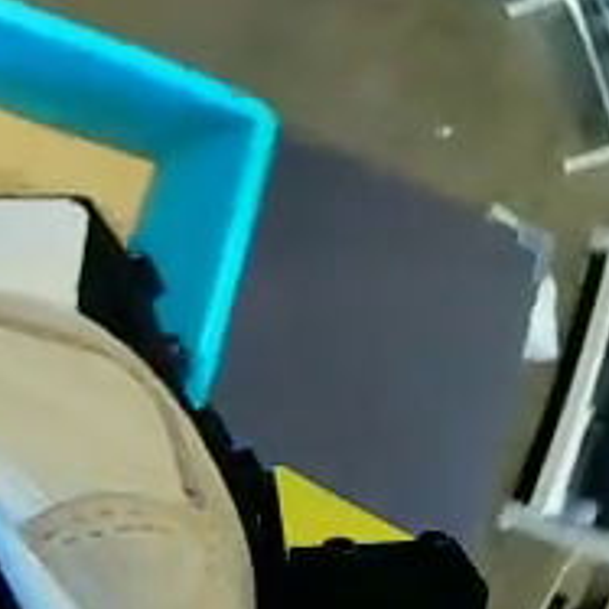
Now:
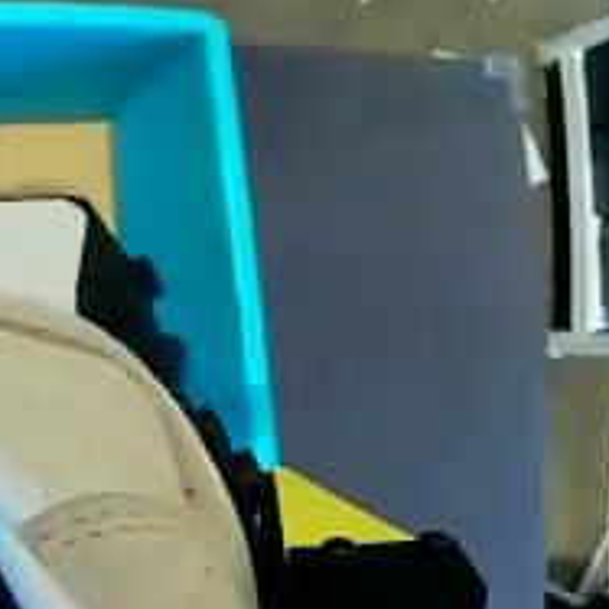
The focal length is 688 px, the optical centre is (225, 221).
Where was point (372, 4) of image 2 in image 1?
[450, 139]
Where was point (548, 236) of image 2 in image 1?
[537, 411]
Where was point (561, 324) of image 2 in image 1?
[521, 496]
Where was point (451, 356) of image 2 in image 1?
[387, 487]
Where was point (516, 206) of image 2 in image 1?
[508, 374]
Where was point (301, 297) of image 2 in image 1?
[268, 383]
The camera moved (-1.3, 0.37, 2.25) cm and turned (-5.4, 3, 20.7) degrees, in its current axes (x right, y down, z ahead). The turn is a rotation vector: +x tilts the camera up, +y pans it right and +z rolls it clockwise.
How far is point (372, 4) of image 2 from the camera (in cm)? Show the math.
Match in image 1: (450, 139)
Lens distortion: too large to triangulate
Depth by eye ≈ 143.8 cm
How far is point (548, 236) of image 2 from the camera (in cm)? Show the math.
Match in image 1: (537, 411)
Lens distortion: too large to triangulate
Depth by eye ≈ 158.9 cm
